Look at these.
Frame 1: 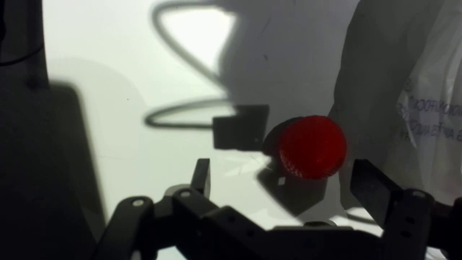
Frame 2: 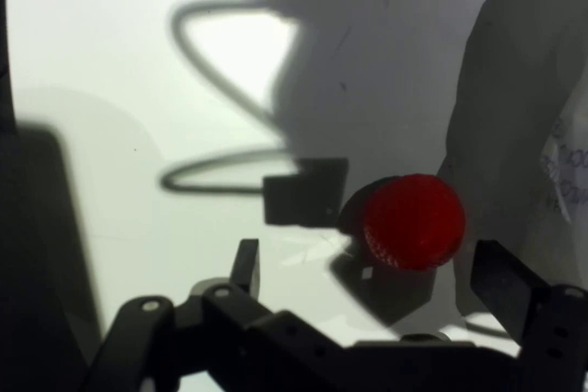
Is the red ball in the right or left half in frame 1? right
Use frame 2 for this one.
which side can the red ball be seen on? right
